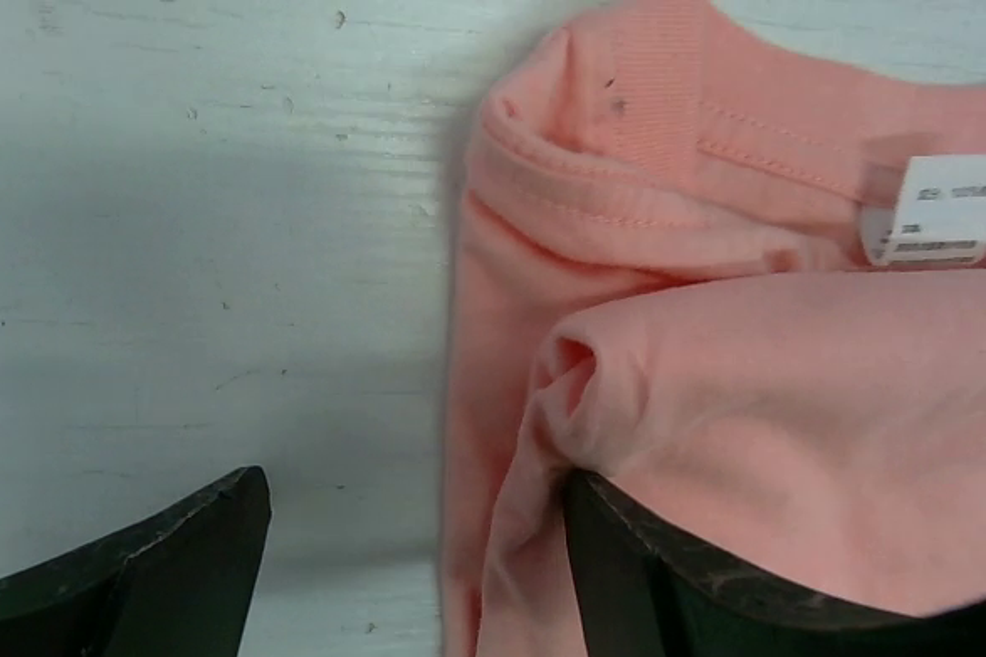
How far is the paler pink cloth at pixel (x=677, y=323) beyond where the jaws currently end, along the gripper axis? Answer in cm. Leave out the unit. 1.9
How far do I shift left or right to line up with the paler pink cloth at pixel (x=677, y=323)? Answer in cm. right 5.6
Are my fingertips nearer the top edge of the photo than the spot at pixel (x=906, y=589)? yes
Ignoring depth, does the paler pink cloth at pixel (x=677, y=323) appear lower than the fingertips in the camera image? no
